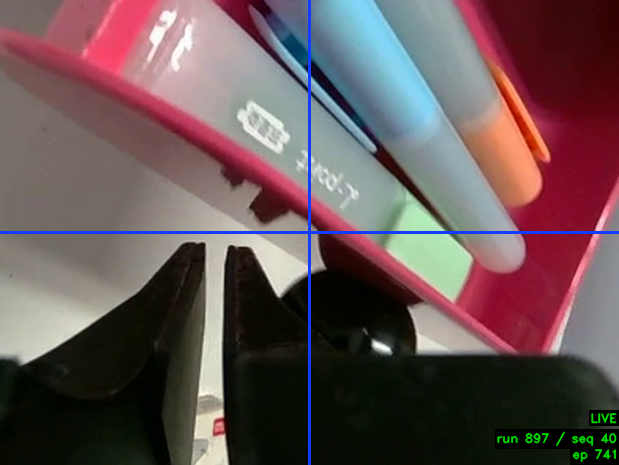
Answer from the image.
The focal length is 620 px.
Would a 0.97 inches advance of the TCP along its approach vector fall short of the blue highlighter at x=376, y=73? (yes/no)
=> no
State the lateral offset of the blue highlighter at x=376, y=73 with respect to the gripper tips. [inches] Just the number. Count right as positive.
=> +1.3
